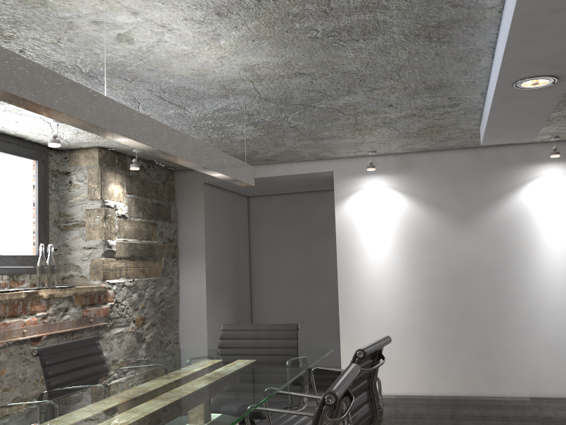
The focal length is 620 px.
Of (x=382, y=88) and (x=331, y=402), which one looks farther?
(x=382, y=88)

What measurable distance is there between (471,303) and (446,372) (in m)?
0.64

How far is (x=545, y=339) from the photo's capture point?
5.19 m

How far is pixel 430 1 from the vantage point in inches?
93.5

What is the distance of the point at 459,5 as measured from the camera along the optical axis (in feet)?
7.97

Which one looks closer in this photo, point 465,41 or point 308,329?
point 465,41

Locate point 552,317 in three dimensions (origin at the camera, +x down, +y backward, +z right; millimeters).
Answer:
(882, -5189, 2266)

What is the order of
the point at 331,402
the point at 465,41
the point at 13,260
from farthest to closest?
the point at 13,260 → the point at 465,41 → the point at 331,402

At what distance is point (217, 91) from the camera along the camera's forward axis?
348 centimetres

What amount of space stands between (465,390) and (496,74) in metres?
3.27

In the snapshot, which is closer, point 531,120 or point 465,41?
point 465,41

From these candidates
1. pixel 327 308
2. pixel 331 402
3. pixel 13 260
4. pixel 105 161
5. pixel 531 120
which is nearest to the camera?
pixel 331 402

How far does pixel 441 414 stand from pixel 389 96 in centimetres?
251

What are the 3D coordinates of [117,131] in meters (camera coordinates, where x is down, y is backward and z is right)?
(-0.27, -2.12, -0.56)

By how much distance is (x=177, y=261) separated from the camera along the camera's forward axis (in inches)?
241

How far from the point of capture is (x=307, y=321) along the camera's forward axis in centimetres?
712

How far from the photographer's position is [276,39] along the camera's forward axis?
2.72 meters

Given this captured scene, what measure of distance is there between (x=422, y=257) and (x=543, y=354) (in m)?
1.28

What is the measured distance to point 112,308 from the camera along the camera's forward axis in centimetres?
488

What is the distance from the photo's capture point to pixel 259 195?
7347 millimetres

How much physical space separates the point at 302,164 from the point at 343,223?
0.68m

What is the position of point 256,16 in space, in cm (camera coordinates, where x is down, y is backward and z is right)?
(-77, -248, -10)

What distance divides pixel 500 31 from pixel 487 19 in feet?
0.33
